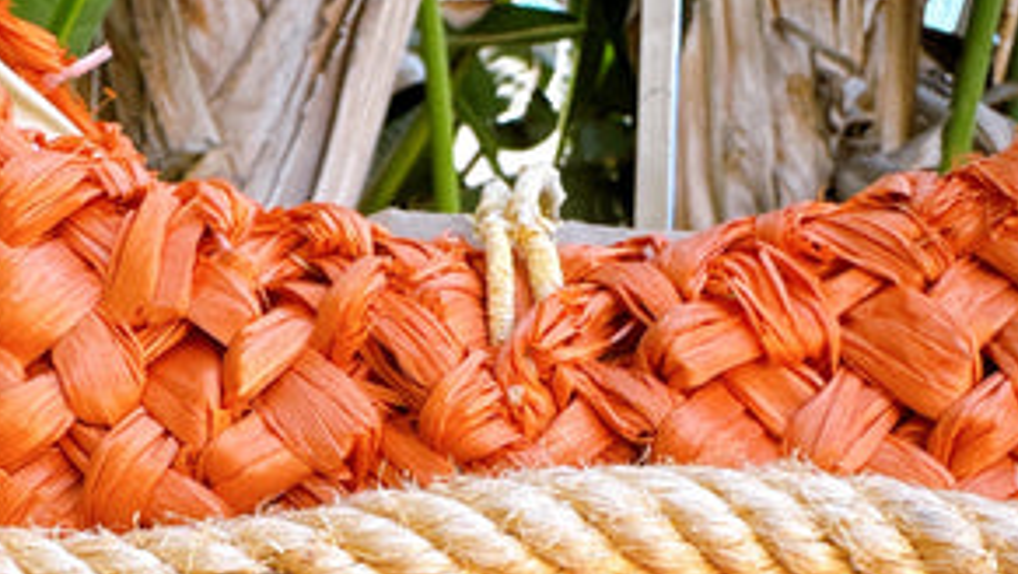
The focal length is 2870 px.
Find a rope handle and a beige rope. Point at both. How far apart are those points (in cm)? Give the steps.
Rope handle: pixel (285, 540), depth ≈ 53.1 cm
Beige rope: pixel (519, 239), depth ≈ 56.1 cm
Gap in the image plane ≈ 7.6 cm
Depth gap = 56.1 - 53.1 = 3.0 cm
Total distance = sqrt(gap in the image plane^2 + depth gap^2) = sqrt(7.6^2 + 3.0^2) = 8.2 cm
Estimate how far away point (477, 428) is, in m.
0.543
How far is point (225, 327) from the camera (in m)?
0.552
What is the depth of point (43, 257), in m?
0.559
